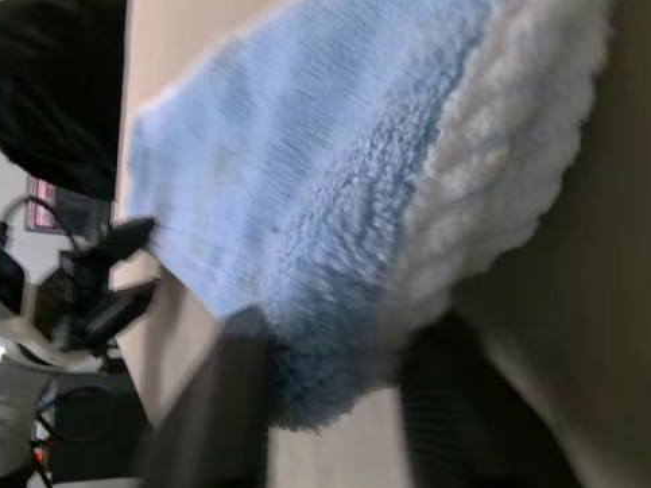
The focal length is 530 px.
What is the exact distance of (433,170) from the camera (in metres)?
0.068

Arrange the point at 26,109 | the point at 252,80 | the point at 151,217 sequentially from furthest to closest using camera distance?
the point at 26,109 > the point at 151,217 > the point at 252,80

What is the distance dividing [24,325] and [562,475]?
1.149 feet

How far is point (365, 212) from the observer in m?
0.072

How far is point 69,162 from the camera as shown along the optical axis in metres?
0.957

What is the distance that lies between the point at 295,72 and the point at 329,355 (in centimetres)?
9.8

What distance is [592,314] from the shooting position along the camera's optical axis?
0.269 feet

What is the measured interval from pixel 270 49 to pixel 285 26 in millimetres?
11

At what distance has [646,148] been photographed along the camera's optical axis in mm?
78

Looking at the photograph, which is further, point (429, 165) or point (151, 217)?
point (151, 217)

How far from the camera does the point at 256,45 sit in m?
0.174

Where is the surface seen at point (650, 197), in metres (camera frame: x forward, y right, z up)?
(0.078, 0.045, 0.006)

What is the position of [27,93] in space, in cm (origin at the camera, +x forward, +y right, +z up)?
(89.0, -51.5, 26.1)

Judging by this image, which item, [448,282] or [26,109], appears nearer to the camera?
[448,282]

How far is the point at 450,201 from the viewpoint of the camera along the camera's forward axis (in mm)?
69

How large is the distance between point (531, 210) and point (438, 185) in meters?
0.017

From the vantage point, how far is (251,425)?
0.064m

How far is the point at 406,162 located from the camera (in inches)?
2.73

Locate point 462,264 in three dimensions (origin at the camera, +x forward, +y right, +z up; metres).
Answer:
(0.073, 0.018, -0.003)

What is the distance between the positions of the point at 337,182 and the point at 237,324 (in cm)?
2.5

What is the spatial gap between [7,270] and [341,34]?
0.291 metres

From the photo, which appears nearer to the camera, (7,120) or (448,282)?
(448,282)

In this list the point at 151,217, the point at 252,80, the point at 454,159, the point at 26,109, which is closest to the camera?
the point at 454,159
